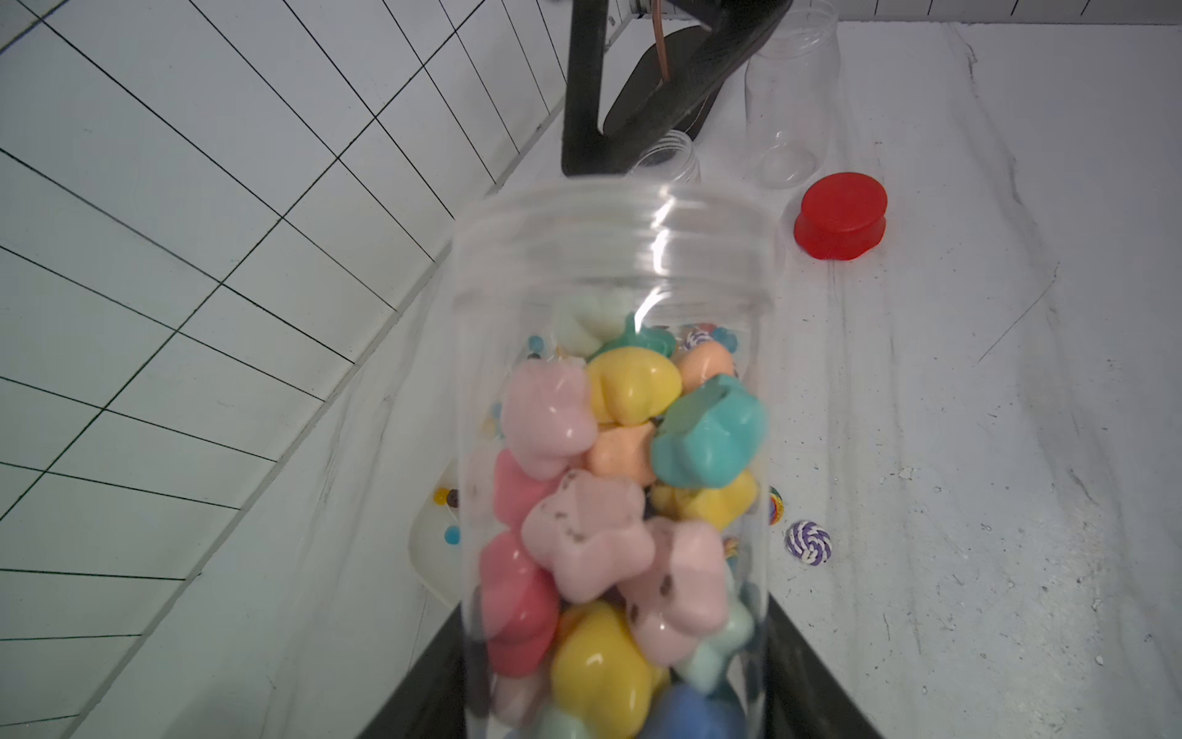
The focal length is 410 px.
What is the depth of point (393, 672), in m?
0.31
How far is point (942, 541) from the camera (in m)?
0.26
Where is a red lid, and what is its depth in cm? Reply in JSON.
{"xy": [843, 206], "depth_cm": 34.0}
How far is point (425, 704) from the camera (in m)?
0.06
